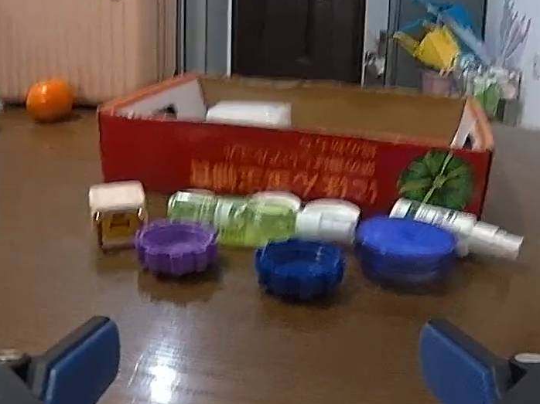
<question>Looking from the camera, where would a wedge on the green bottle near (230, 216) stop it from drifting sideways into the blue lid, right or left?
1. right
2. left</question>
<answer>1</answer>
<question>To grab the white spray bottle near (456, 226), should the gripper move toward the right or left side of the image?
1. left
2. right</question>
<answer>2</answer>
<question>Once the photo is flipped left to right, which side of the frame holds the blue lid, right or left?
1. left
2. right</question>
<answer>1</answer>
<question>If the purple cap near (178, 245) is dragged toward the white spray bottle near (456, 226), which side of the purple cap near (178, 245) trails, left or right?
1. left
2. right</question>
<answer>1</answer>
